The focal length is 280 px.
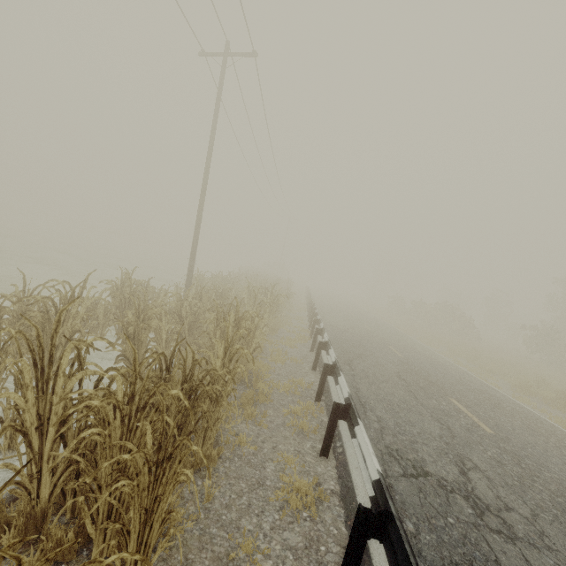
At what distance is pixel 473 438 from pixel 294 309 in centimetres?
1411

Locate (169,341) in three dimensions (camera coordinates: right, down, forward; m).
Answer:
(-2.85, 1.47, 7.09)

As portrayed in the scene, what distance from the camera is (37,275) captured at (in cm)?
1371

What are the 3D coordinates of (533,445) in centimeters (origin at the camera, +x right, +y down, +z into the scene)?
(571, 369, 644)

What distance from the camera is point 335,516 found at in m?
3.41

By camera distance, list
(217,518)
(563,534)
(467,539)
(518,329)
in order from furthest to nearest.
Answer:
(518,329) > (563,534) > (467,539) > (217,518)

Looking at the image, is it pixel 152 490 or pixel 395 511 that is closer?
pixel 152 490

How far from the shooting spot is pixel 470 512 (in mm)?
3793

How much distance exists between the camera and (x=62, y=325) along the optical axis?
500 centimetres

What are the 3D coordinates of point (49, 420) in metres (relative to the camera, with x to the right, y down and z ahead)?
(-2.17, 1.28, 2.64)

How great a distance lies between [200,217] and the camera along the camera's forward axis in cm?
1341

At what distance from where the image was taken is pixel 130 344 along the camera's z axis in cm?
238

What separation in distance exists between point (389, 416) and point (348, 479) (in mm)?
2552

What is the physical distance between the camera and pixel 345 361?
969 centimetres

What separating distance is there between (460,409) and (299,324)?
29.1ft

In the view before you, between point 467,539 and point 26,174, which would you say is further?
point 26,174

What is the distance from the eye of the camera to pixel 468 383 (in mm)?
10781

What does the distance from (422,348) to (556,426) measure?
7.68 metres

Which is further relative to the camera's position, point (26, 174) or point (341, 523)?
point (26, 174)

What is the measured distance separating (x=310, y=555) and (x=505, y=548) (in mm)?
2382

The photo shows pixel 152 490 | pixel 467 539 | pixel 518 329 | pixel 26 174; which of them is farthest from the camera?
pixel 26 174
